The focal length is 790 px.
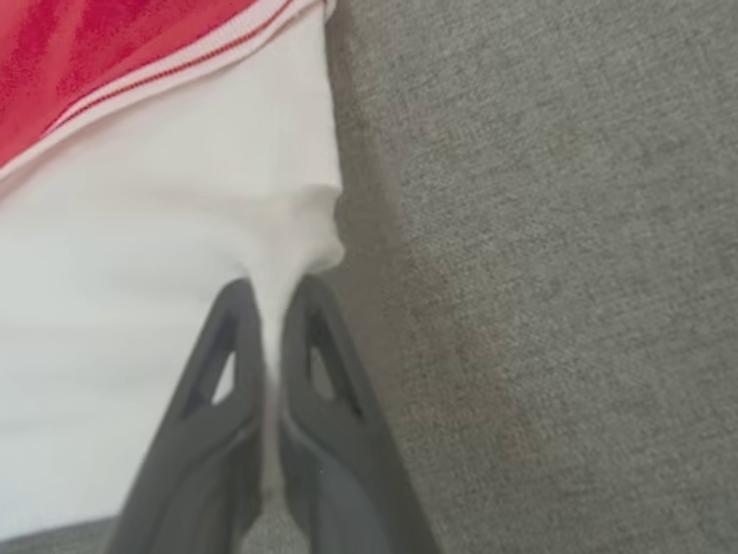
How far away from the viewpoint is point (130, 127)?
17.3cm

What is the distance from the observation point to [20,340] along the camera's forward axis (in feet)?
0.535

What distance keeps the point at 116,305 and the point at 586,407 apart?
0.298 feet

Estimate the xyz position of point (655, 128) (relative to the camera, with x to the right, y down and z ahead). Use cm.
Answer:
(4.9, -2.5, 13.9)

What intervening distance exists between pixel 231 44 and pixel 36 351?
0.262ft

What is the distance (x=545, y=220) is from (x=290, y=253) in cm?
4.5

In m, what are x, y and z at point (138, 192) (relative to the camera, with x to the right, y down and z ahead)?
(-0.048, -0.018, 0.161)

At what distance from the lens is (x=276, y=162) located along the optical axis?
0.155m

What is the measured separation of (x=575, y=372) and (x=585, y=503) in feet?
0.068

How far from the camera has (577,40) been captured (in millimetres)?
150

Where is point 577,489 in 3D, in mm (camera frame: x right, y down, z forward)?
(33, 34, 128)

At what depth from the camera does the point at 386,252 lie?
0.493 feet

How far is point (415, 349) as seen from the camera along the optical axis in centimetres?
14.2

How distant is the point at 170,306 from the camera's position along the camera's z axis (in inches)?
5.92

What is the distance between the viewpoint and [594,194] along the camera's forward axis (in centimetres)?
13.9

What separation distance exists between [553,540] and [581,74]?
3.23 inches

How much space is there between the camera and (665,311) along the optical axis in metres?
0.129
